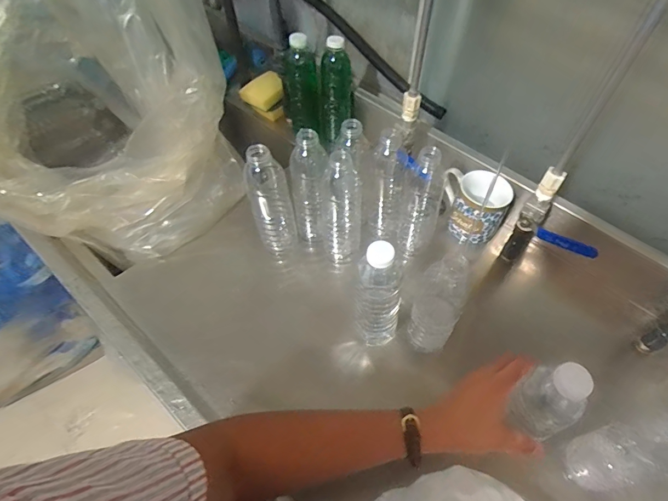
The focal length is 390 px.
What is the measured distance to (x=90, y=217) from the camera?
67.3 centimetres

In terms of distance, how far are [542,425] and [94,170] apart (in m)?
0.749

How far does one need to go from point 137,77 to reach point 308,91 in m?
0.297

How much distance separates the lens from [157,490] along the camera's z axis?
275 mm

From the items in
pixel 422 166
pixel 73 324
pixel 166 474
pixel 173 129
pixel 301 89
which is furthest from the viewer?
pixel 73 324

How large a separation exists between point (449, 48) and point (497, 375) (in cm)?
58.3

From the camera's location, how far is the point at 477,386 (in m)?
0.396

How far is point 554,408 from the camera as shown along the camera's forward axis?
0.345 m

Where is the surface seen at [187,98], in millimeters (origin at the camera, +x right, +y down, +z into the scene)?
(-203, -215, 578)

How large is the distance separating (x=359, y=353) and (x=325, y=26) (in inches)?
31.78

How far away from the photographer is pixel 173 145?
654 mm

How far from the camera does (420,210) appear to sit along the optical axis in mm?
617

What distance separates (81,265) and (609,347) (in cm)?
89.4

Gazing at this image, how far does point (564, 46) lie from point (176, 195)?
0.774 meters

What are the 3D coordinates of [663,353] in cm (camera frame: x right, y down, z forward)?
(53.8, 16.8, 57.8)

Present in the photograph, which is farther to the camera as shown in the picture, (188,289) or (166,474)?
(188,289)

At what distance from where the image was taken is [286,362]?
599 millimetres

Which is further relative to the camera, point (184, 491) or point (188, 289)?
point (188, 289)

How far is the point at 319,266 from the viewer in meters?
0.679

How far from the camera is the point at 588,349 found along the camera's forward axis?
65.3 centimetres

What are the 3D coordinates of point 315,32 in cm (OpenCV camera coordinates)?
(-3.9, -53.2, 95.9)

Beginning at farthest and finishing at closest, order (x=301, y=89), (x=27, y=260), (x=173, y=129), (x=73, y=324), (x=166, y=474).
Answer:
(x=73, y=324) → (x=27, y=260) → (x=301, y=89) → (x=173, y=129) → (x=166, y=474)
